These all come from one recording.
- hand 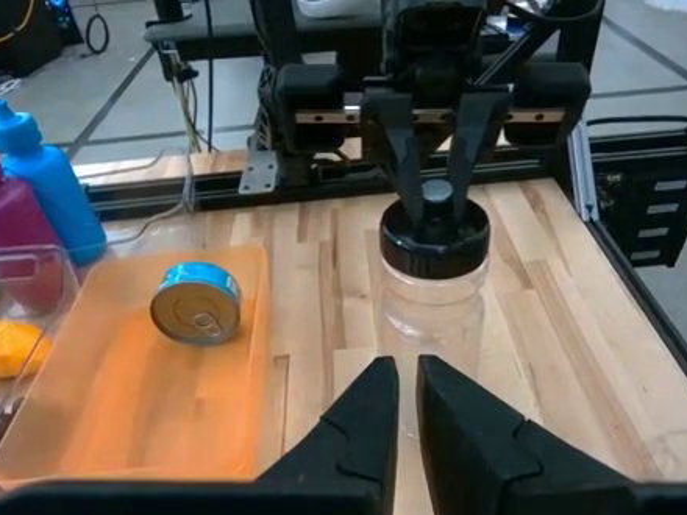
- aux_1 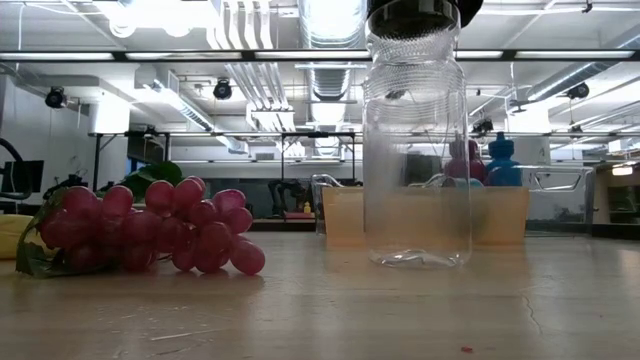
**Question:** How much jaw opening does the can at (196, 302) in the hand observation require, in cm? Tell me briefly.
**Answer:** The can at (196, 302) in the hand observation measures 8.1 centimeters across.

